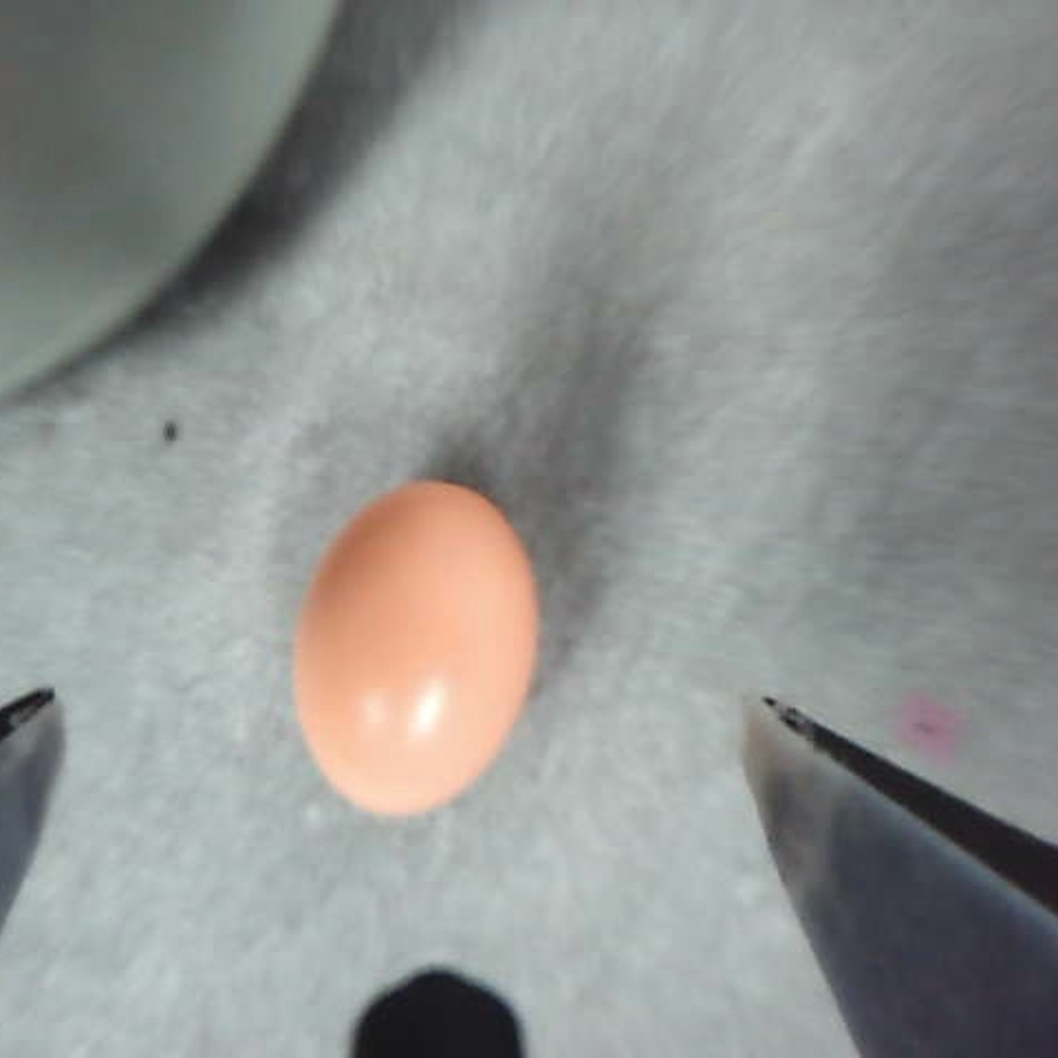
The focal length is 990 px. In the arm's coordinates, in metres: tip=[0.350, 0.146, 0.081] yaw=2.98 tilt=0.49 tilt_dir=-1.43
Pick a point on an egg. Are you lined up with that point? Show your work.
Egg: at (419, 618)
Spot straight below the gripper: (453, 699)
Offset right in the image ≈ -0.005 m
Offset up in the image ≈ 0.013 m
Image right, in the arm's axes = (cos(yaw), sin(yaw)) = (cos(2.98), sin(2.98)) = (-0.987, 0.161)
Image up, in the arm's axes = (-sin(yaw), cos(yaw)) = (-0.161, -0.987)
Move = offset right · image right + offset up · image up = -0.005 · (-0.987, 0.161) + 0.013 · (-0.161, -0.987) = (0.003, -0.014) m
Goal = tip + move = (0.350, 0.146) + (0.003, -0.014) = (0.353, 0.132) m
Length of the move = √(0.003² + (-0.014)²) = 0.014 m
Lined up (within 0.02 m)? 0.014 < 0.02, so yes
